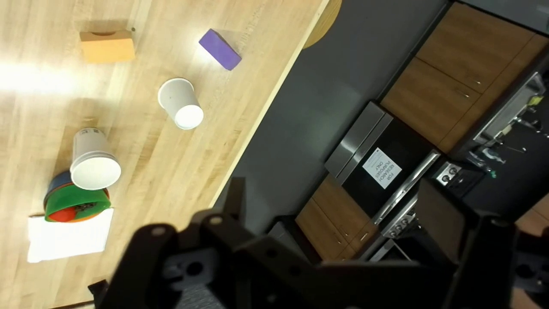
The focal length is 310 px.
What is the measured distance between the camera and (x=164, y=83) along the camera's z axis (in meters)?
0.65

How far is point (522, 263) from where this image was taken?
0.11 m

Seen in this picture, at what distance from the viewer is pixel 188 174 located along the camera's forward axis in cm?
85.2

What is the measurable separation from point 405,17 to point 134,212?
7.387ft

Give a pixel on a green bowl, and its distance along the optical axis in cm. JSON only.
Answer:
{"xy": [70, 200], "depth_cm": 62.9}

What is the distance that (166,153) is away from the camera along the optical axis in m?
0.77

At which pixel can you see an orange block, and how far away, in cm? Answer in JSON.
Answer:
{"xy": [107, 46], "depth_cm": 51.4}

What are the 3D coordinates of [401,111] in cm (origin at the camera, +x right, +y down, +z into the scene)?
(99.5, -33.5, 246.9)

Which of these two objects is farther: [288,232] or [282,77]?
[288,232]

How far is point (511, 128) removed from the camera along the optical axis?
225.2cm

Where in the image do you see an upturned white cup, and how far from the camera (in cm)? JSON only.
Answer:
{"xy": [175, 96], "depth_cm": 62.0}

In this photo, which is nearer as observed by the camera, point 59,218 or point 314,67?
point 59,218

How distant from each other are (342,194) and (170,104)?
2247 millimetres

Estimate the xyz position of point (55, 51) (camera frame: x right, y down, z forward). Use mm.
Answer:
(-357, -167, 513)

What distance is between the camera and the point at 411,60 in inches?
99.16

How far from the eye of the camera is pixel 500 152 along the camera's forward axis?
230.5cm

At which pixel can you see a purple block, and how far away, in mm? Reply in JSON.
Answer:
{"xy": [219, 49], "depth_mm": 632}

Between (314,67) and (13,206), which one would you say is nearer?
(13,206)

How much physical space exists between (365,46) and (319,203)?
1.38 metres

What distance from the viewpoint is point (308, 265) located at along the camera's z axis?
0.281 feet

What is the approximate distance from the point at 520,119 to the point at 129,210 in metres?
2.49
